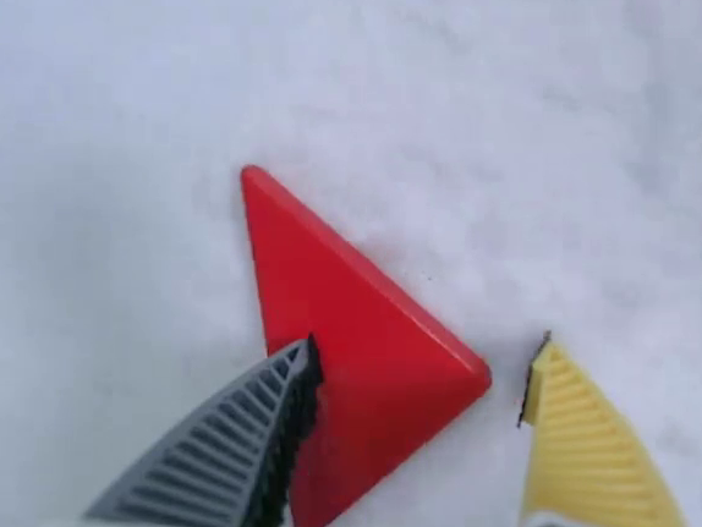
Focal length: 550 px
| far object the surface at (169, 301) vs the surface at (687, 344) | surface at (169, 301) |
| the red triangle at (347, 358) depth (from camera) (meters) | 0.12 |
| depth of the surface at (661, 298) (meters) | 0.11 |
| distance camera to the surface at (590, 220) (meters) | 0.11 |
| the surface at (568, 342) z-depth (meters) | 0.12 |
